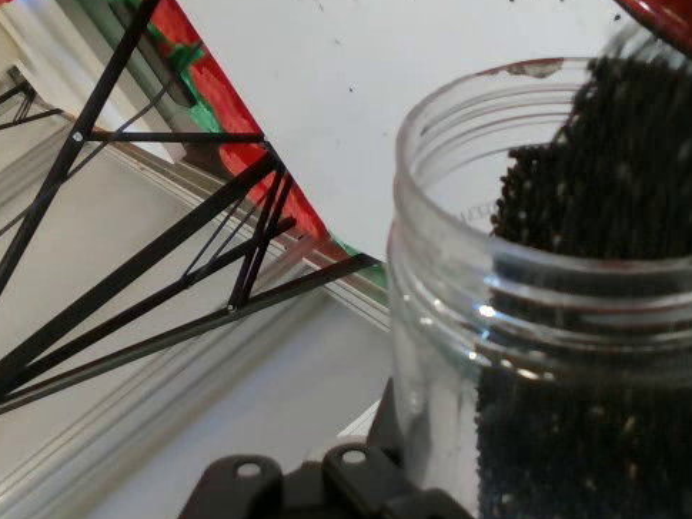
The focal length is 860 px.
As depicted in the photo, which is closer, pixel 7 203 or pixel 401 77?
pixel 401 77

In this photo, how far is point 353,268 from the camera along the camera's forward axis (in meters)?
0.834

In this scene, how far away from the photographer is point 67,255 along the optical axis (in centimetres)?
177.7

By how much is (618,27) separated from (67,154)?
67.4cm

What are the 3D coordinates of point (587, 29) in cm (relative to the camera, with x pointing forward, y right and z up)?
(32.4, 9.1, 8.7)

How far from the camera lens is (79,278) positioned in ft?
5.491

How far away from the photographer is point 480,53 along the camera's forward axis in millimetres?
396

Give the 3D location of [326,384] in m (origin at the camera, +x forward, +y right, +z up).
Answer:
(1.009, -0.023, -0.147)

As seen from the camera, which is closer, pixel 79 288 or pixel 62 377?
pixel 62 377

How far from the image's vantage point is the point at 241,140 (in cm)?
93.6

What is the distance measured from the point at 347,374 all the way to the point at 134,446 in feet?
0.939

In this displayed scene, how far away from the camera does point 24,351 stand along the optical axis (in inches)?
32.90

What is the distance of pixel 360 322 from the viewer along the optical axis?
106.6cm

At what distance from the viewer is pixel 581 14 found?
0.321 meters

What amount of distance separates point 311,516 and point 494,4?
0.931 feet

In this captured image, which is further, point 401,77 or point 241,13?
point 241,13

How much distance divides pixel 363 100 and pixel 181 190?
1163mm
